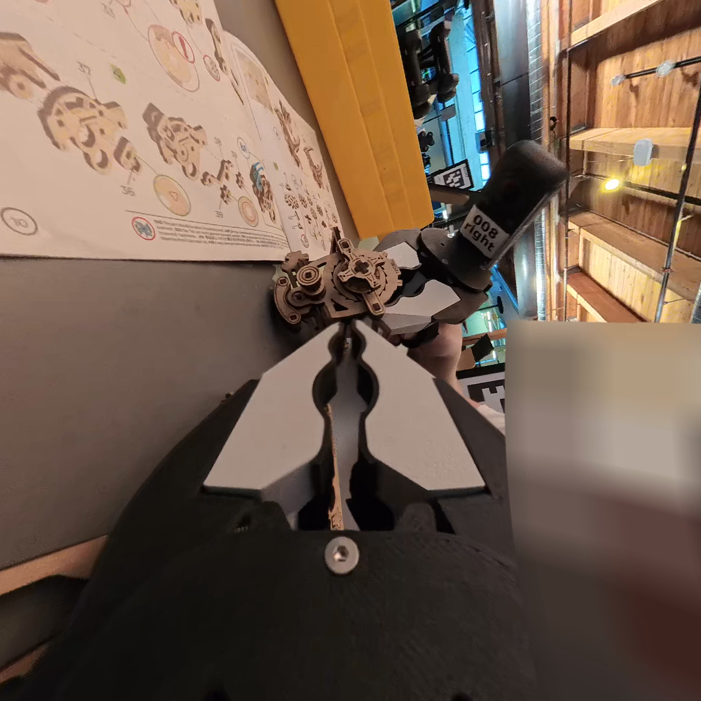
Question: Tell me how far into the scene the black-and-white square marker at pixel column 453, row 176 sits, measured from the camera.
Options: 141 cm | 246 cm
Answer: 246 cm

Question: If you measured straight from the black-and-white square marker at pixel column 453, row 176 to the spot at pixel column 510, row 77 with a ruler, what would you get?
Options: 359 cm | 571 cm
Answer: 359 cm

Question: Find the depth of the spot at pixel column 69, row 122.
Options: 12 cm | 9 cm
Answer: 9 cm

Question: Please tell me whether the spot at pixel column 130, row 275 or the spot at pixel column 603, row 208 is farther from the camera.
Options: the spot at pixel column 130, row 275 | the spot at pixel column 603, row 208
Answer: the spot at pixel column 603, row 208

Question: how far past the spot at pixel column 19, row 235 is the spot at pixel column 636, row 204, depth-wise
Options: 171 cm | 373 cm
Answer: 373 cm

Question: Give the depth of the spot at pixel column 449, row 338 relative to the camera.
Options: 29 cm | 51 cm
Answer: 29 cm

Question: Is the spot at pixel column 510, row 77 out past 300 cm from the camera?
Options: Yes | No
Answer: Yes

